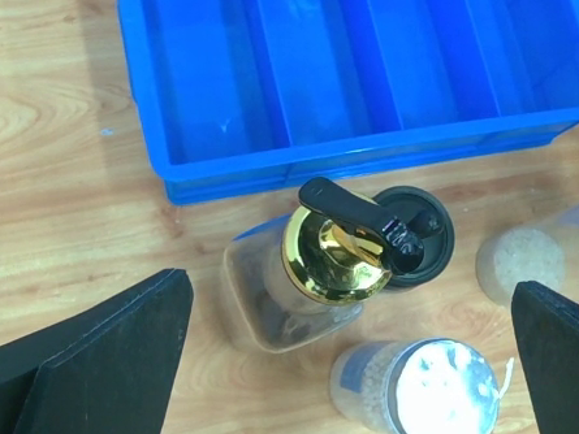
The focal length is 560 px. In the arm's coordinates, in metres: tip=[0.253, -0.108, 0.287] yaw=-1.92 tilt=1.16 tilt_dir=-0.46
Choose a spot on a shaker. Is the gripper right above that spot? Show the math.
Shaker: pixel (311, 263)
Where the gripper would land: (336, 290)
Gap right in the image ≈ -0.007 m
Gap up in the image ≈ 0.007 m
Image right, in the arm's axes = (cos(yaw), sin(yaw)) = (cos(-1.92), sin(-1.92)) = (-0.342, -0.940)
Image up, in the arm's axes = (-sin(yaw), cos(yaw)) = (0.940, -0.342)
Move = gap right · image right + gap up · image up = -0.007 · (-0.342, -0.940) + 0.007 · (0.940, -0.342) = (0.009, 0.004) m
Goal = tip + move = (0.253, -0.108) + (0.009, 0.004) = (0.262, -0.104) m
Distance to move = √(0.009² + 0.004²) = 0.010 m
Lined up (within 0.02 m)? 0.010 < 0.02, so yes
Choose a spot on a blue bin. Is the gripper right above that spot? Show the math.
Blue bin: pixel (362, 39)
Where the gripper would land: (336, 290)
Gap right in the image ≈ 0.066 m
Gap up in the image ≈ 0.235 m
Image right, in the arm's axes = (cos(yaw), sin(yaw)) = (cos(-1.92), sin(-1.92)) = (-0.342, -0.940)
Image up, in the arm's axes = (-sin(yaw), cos(yaw)) = (0.940, -0.342)
Move = gap right · image right + gap up · image up = 0.066 · (-0.342, -0.940) + 0.235 · (0.940, -0.342) = (0.198, -0.142) m
Goal = tip + move = (0.253, -0.108) + (0.198, -0.142) = (0.451, -0.250) m
Distance to move = √(0.198² + (-0.142)²) = 0.244 m
Lined up (within 0.02 m)? 0.244 ≥ 0.02, so no
